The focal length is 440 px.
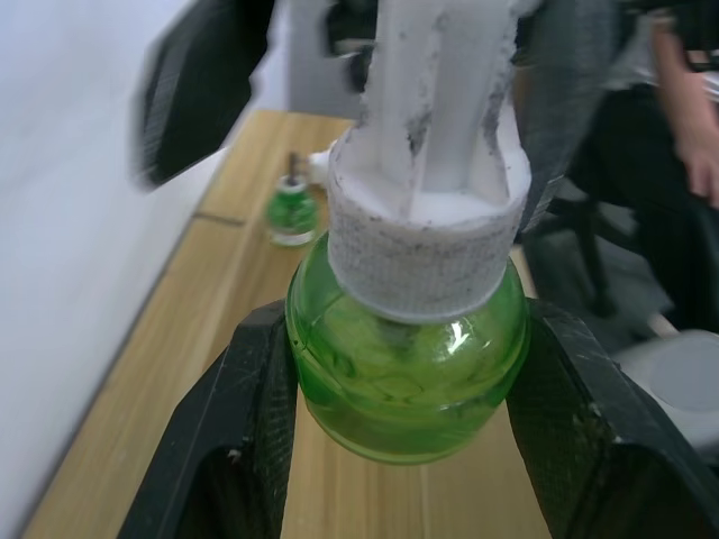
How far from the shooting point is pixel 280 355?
0.242ft

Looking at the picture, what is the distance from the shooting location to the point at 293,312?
75 mm

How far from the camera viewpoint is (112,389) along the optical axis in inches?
10.45

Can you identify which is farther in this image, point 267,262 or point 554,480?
point 267,262

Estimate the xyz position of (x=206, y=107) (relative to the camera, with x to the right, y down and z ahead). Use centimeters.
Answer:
(-3.3, -3.5, 9.8)

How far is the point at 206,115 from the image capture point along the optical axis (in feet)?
0.323

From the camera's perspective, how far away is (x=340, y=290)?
66 millimetres

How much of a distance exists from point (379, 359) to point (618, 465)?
3.4 cm

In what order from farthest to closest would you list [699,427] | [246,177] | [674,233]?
1. [674,233]
2. [246,177]
3. [699,427]

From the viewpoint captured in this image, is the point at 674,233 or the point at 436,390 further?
the point at 674,233

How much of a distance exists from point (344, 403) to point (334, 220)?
0.031 meters

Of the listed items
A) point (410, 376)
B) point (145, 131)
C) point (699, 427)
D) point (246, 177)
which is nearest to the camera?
point (410, 376)

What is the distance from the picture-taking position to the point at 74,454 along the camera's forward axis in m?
0.236

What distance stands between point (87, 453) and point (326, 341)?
23.6 centimetres

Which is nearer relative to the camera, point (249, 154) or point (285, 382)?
point (285, 382)

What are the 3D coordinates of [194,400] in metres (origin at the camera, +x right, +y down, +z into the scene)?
(-0.023, 0.019, 0.064)

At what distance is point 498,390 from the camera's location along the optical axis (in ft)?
0.236

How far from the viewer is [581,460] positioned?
62 mm

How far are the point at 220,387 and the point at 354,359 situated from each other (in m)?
0.020

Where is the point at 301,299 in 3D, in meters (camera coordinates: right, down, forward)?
(-0.009, 0.005, 0.073)

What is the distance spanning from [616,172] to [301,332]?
101.8 centimetres

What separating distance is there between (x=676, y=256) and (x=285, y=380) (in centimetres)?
96.3

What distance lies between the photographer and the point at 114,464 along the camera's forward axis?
0.233 metres
